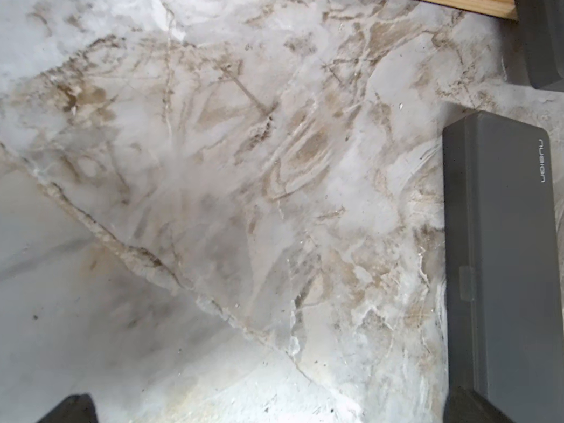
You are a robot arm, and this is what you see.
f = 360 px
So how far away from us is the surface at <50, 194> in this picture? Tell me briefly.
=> Measured from the camera, the surface at <50, 194> is 0.149 metres away.
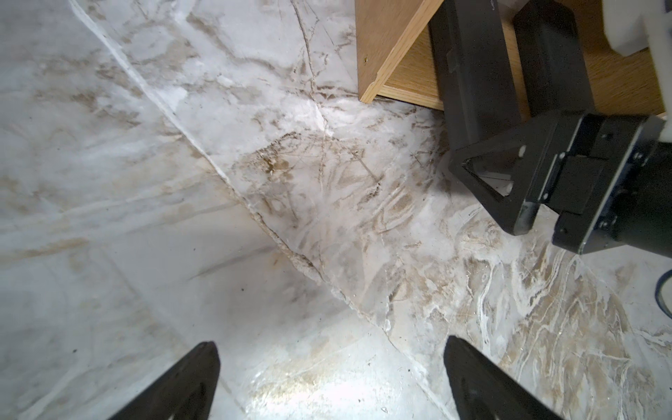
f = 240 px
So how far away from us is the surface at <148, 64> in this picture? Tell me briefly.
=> Measured from the camera, the surface at <148, 64> is 0.166 metres away.
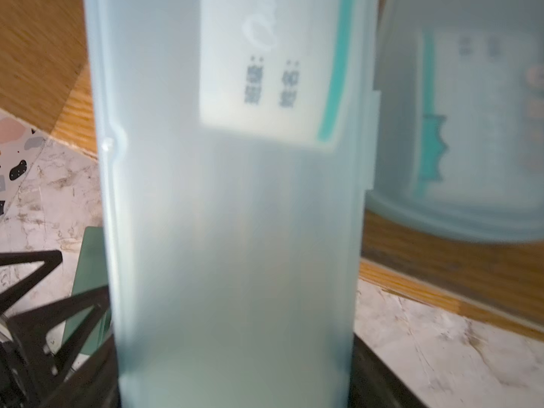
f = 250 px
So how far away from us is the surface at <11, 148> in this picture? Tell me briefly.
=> Measured from the camera, the surface at <11, 148> is 0.476 metres away.
